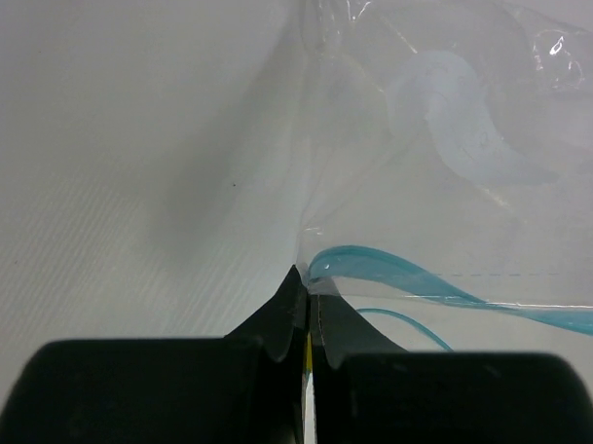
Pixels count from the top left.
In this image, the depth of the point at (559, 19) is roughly 12.6 in.
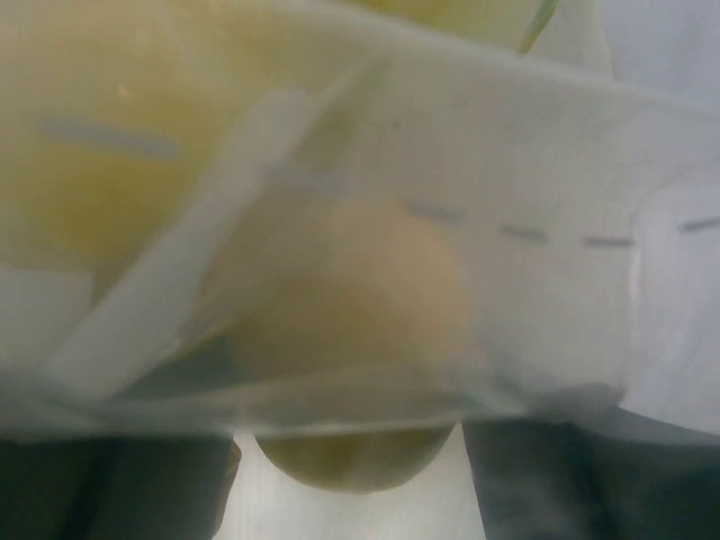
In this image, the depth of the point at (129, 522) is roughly 2.8 in.
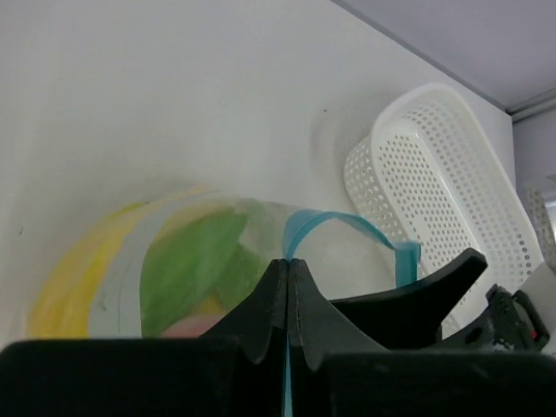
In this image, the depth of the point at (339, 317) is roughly 3.6 in.
